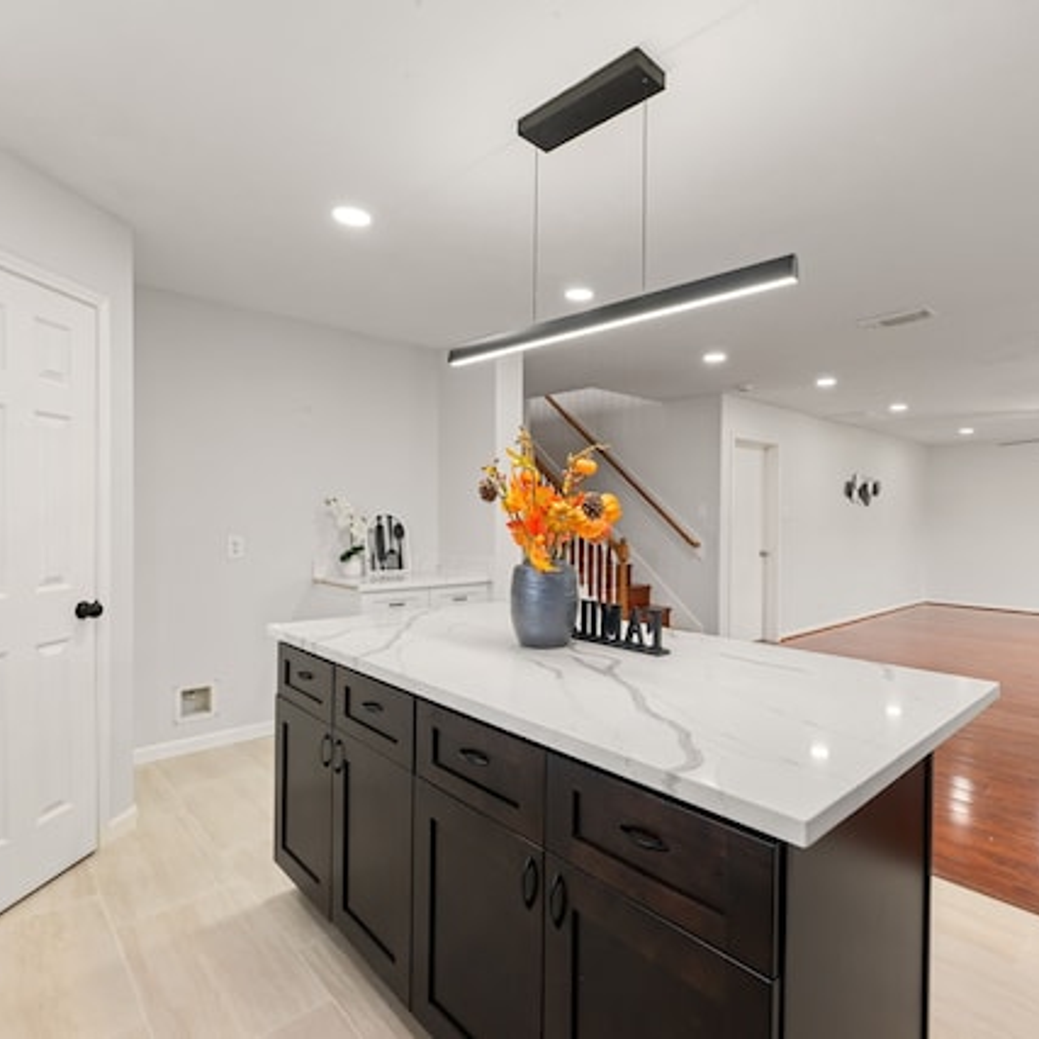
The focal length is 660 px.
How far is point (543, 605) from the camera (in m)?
1.957
